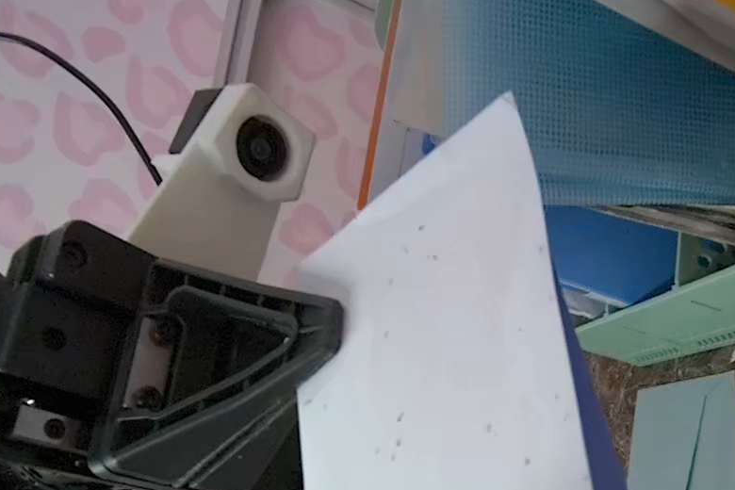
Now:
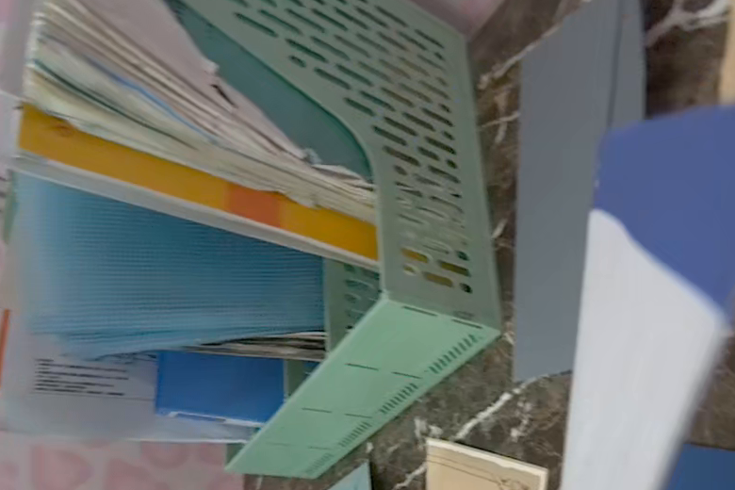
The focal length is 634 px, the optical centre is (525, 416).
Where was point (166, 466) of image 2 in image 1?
hidden
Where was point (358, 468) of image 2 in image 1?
[714, 377]
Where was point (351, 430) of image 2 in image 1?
[724, 331]
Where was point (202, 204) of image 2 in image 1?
[714, 1]
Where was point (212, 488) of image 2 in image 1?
hidden
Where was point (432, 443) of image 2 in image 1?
out of view
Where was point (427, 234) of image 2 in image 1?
out of view
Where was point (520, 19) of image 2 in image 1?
out of view
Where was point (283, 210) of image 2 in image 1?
out of view
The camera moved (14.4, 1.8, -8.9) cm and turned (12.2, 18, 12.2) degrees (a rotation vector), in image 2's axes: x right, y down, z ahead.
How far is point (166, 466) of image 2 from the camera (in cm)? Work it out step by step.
Match in image 1: hidden, so can't triangulate
Depth: about 83.6 cm
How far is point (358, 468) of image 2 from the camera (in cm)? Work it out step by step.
Match in image 1: (714, 377)
Lens distortion: small
Without the rotation = (714, 377) rotated by (-12.2, -18, -12.2) degrees = (513, 495)
Parallax in x = 513 - 358 = 155 px
Pixels from centre = 513 - 525 = -12 px
Depth = (focal length * move right - pixels from centre * move ahead) / parallax = (634 * 14.4 - (-12) * (-8.9)) / 155 = (9129.6 - 106.8) / 155 = 9022.8 / 155 = 58.2 cm
